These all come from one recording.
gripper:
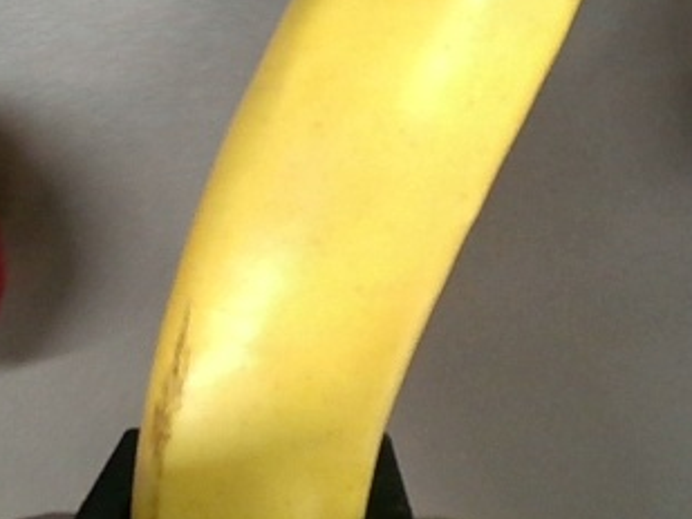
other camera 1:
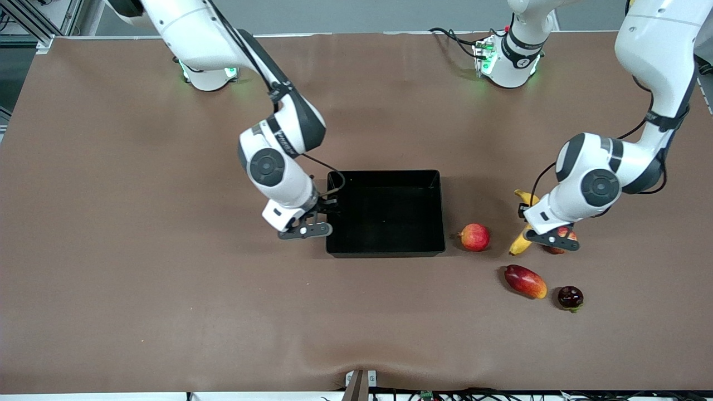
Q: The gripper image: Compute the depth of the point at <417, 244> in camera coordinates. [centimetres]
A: Roughly 11.4 centimetres.
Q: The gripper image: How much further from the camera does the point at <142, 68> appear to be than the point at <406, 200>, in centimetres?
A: Roughly 8.1 centimetres.
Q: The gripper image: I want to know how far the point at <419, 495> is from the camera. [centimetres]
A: Roughly 23.1 centimetres.
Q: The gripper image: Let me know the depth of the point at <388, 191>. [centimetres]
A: Roughly 10.9 centimetres.
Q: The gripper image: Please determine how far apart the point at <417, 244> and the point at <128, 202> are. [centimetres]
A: Roughly 10.9 centimetres.
